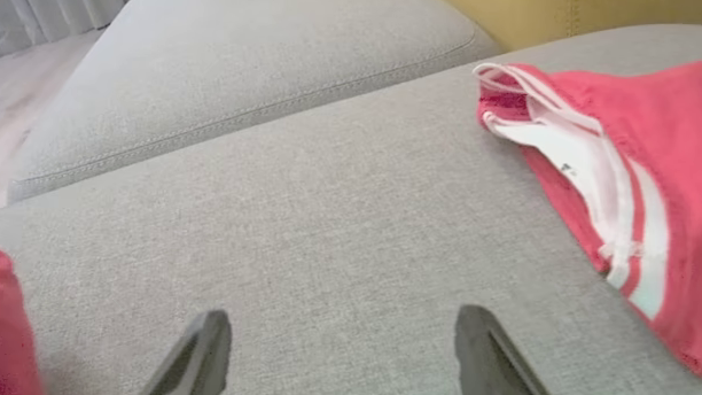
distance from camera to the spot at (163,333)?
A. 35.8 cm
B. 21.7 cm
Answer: B
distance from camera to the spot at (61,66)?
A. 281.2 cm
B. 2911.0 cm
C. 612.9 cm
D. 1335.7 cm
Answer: A
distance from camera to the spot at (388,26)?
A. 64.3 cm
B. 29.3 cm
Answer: A
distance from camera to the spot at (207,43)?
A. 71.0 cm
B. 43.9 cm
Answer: A
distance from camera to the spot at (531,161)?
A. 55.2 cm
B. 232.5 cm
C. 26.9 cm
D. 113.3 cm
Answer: C
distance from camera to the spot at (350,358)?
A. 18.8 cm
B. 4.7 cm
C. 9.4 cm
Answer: A
